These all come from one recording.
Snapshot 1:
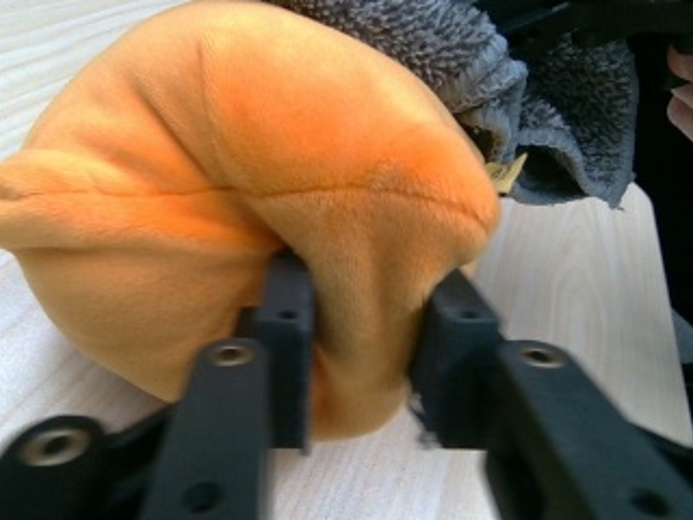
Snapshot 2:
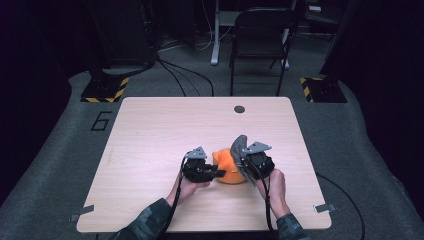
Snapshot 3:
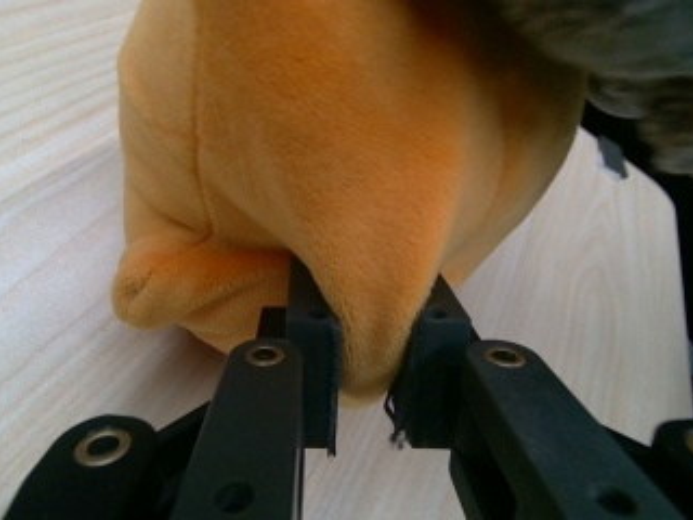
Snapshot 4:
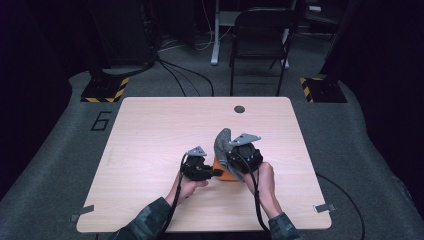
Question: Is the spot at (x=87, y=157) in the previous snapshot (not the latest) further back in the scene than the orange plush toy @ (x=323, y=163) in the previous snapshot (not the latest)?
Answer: Yes.

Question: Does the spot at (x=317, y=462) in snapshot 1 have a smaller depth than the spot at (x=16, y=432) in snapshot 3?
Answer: No.

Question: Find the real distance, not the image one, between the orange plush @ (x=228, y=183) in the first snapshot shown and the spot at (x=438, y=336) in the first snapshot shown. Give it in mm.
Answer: 47 millimeters.

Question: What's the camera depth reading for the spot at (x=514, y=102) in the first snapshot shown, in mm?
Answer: 127 millimeters.

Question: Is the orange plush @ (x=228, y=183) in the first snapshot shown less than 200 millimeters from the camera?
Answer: Yes.

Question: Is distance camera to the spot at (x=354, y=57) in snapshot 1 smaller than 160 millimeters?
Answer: Yes.

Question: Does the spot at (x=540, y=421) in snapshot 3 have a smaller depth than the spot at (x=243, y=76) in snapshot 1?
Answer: Yes.

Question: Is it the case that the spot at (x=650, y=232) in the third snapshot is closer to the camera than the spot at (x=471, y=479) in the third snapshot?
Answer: No.

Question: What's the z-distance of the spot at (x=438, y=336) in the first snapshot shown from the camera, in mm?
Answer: 77 millimeters.

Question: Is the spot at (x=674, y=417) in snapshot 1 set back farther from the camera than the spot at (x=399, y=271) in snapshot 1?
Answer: Yes.

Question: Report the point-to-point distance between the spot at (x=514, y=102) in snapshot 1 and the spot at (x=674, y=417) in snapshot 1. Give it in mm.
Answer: 193 millimeters.

